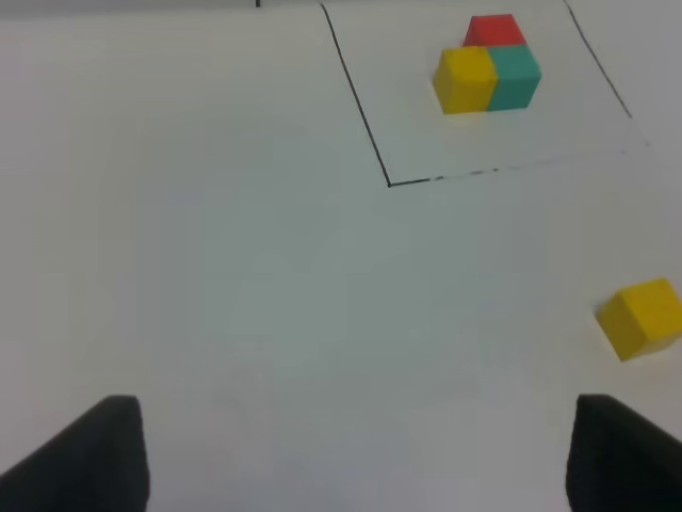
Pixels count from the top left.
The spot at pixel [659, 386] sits 442 millimeters from the camera.
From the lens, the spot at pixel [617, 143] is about 550 millimeters away.
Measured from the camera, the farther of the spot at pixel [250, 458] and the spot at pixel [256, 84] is the spot at pixel [256, 84].
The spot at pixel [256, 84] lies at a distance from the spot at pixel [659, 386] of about 380 millimeters.
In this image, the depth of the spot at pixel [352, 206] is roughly 489 millimeters.
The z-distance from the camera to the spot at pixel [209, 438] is 391 millimeters.
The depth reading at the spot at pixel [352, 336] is 435 millimeters.
